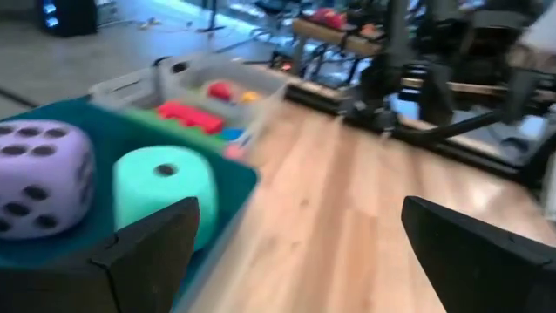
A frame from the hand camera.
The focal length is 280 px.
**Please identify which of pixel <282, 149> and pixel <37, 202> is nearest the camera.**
Pixel <37, 202>.

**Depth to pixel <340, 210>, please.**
~15.3 inches.

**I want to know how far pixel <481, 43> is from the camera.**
~13.4 inches.

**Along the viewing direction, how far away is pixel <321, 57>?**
~111.9 inches.

